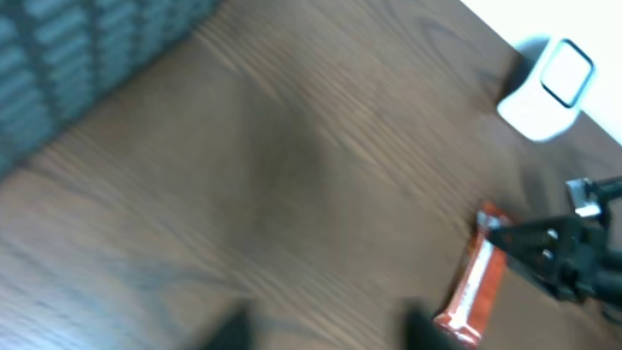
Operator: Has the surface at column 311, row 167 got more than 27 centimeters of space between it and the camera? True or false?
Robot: true
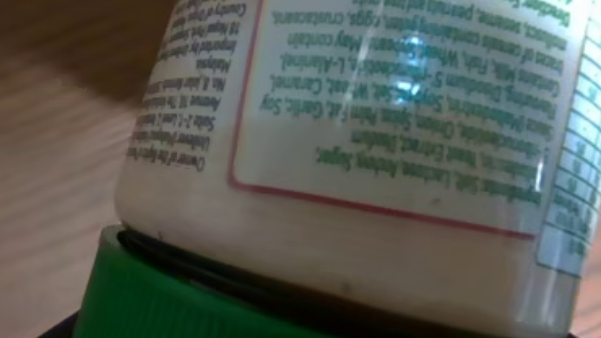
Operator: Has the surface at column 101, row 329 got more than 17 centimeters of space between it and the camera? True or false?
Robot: false
